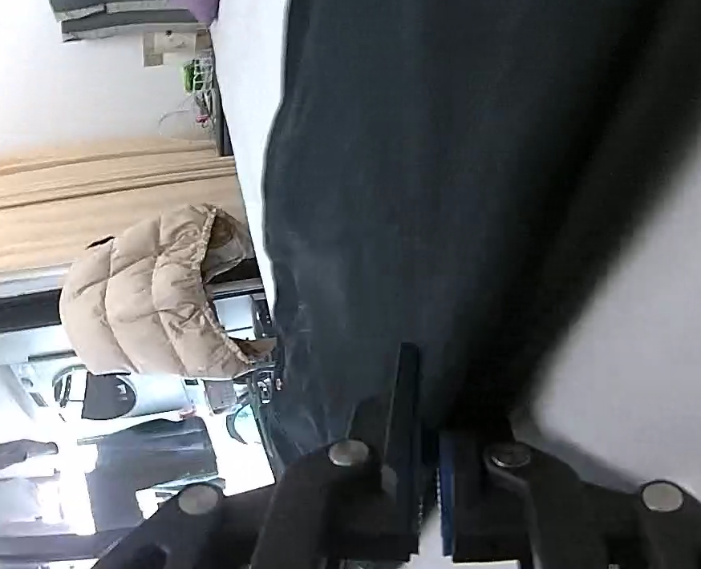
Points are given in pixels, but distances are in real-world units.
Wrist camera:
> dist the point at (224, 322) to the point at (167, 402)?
roughly 0.87 m
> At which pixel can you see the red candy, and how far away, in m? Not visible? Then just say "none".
none
